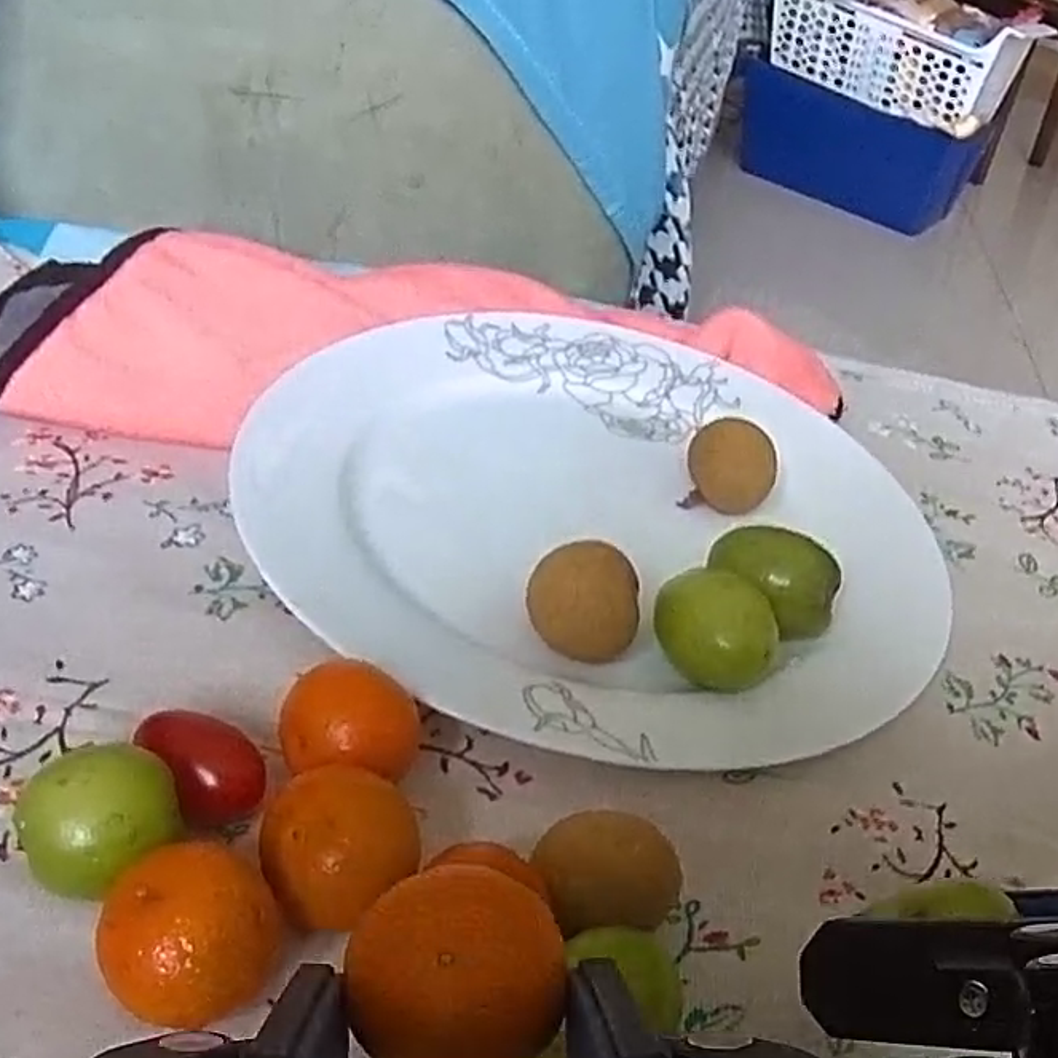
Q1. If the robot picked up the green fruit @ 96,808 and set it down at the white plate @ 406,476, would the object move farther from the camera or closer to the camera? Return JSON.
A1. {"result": "farther"}

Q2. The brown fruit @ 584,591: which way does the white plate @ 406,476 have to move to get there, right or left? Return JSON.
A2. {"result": "right"}

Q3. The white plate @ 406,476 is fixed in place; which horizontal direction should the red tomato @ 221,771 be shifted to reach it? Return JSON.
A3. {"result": "right"}

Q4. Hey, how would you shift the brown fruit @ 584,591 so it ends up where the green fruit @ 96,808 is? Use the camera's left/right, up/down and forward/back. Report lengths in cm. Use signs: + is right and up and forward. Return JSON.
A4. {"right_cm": -9.7, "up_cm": -4.6, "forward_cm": -6.4}

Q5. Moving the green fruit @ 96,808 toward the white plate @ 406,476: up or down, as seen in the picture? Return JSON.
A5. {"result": "up"}

